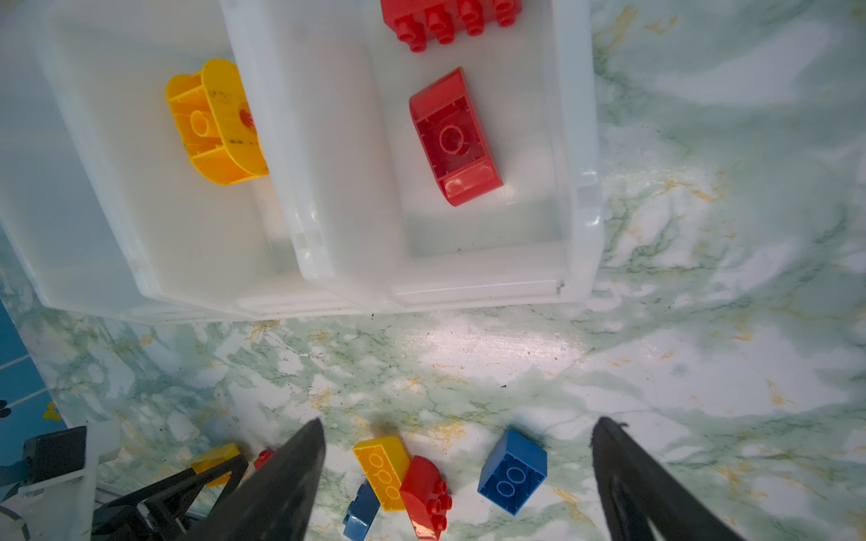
Operator: Keeping the gripper fixed, which way in the image must the blue brick at [515, 466] be moved to line up with it: left or right? Answer in JSON.
Robot: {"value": "left"}
Operator: Someone wants to drag the blue brick at [515, 466] to the yellow brick at [383, 457]. Do they drag it right or left in the picture? Answer in JSON.
Robot: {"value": "left"}
